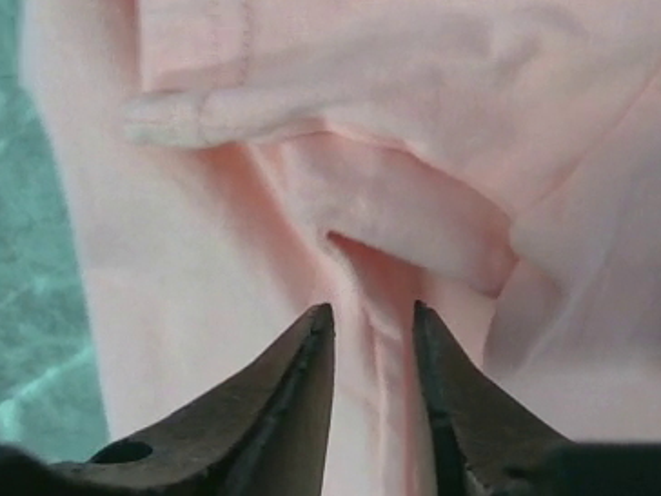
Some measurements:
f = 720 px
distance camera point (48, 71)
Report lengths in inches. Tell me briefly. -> Along the camera's viewing axis, point (48, 71) is 7.1 in out.
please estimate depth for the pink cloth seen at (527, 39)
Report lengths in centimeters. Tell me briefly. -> The camera is separated from the pink cloth seen at (527, 39) by 14.1 cm.
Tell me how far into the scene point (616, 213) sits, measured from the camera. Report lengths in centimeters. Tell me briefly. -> From where the picture was taken, point (616, 213) is about 14.8 cm away.
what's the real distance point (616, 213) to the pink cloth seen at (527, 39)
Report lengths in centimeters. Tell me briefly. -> A string stretched from point (616, 213) to the pink cloth seen at (527, 39) would measure 4.2 cm.
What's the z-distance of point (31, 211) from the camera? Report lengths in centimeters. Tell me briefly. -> The estimated depth of point (31, 211) from the camera is 23.1 cm.
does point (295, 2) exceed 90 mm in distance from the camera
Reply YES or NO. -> YES.
